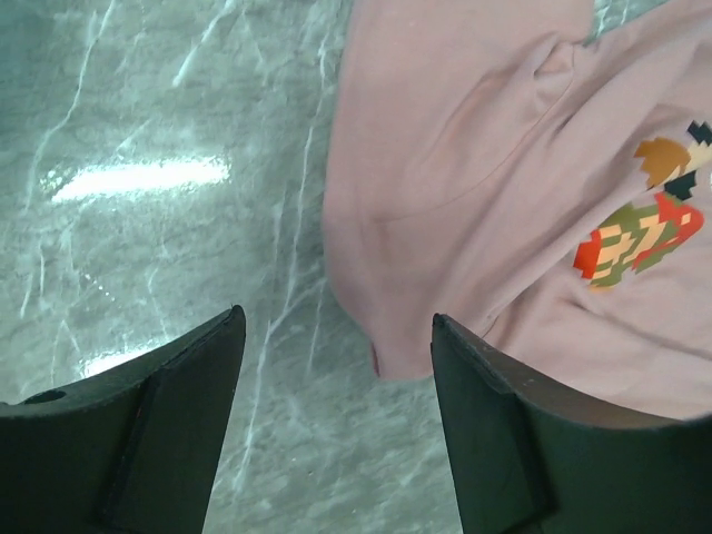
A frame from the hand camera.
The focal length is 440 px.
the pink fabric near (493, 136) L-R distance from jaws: right 9 centimeters
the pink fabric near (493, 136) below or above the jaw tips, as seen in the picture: above
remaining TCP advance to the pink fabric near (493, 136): 16 centimeters
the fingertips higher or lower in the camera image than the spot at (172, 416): higher
